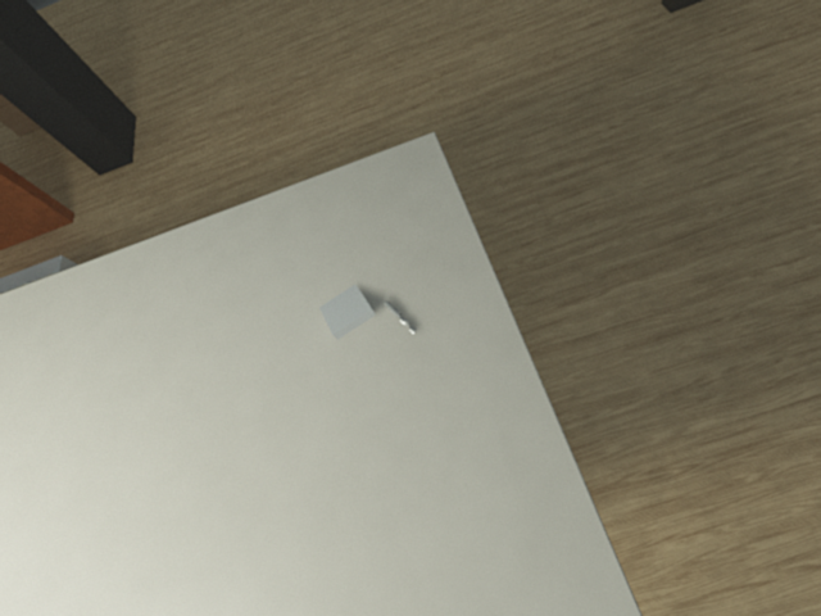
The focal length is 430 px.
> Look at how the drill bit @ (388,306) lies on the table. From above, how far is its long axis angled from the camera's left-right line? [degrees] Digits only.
49
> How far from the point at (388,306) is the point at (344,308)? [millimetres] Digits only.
73
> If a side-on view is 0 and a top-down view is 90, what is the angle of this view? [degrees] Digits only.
61
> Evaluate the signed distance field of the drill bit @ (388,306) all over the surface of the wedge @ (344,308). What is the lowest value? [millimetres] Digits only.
20
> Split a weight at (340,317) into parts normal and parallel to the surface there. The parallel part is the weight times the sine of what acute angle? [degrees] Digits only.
16
